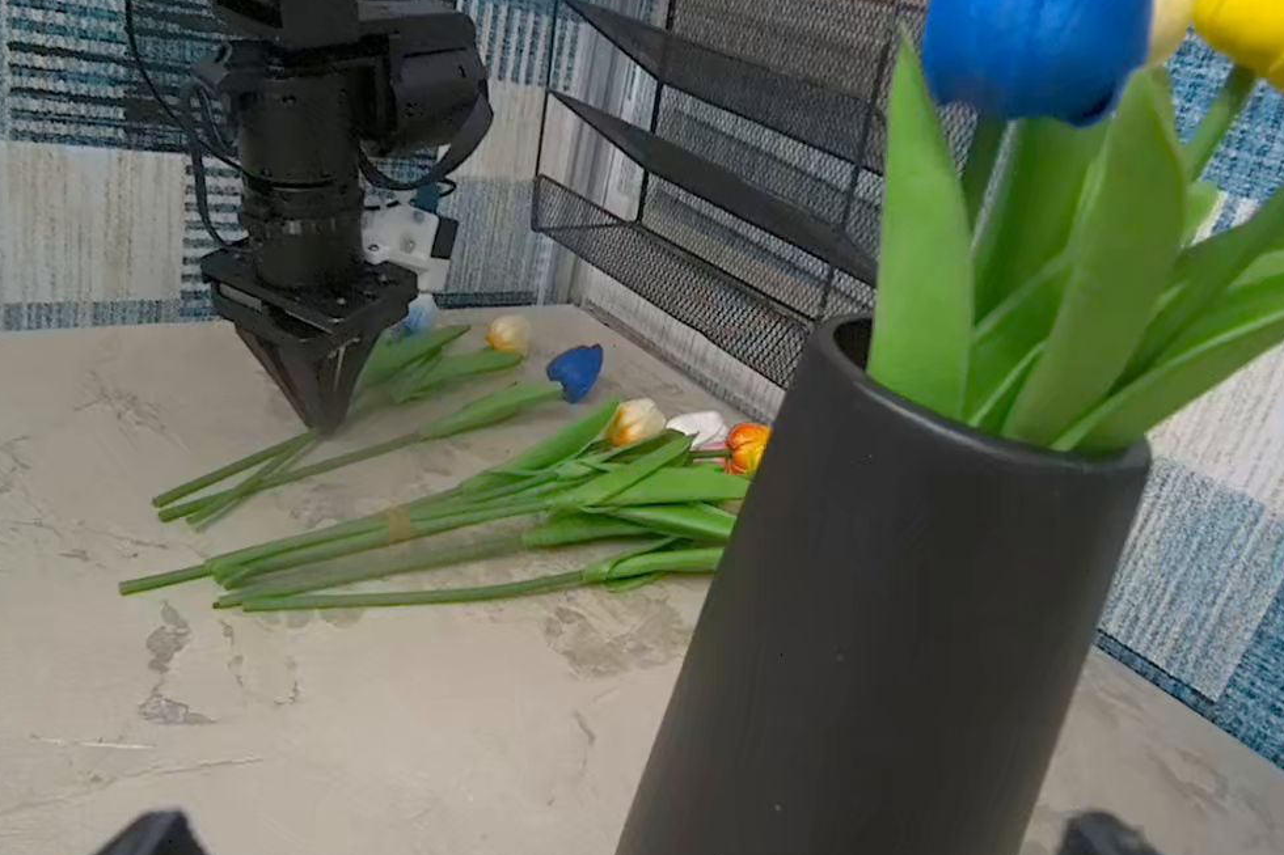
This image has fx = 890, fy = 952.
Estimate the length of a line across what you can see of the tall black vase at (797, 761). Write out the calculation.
Real span ~ 8.1 cm
Opposite edges: (665, 714), (1019, 841)
Apparent span = sqrt((1019 - 665)**2 + (841 - 714)**2) = 376 px
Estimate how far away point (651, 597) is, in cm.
46.7
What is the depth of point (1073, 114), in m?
0.136
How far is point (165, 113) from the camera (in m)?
0.654
